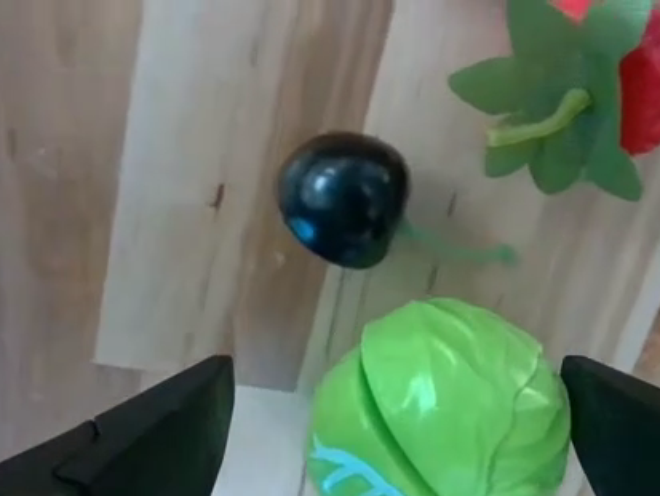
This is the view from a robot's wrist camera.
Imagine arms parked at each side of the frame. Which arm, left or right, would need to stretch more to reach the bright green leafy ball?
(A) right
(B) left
B

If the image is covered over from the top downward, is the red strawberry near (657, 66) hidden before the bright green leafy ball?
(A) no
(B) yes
B

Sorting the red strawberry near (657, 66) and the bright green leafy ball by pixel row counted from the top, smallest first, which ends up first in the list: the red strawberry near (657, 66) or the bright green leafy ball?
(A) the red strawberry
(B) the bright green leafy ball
A

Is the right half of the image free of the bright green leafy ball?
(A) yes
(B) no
B

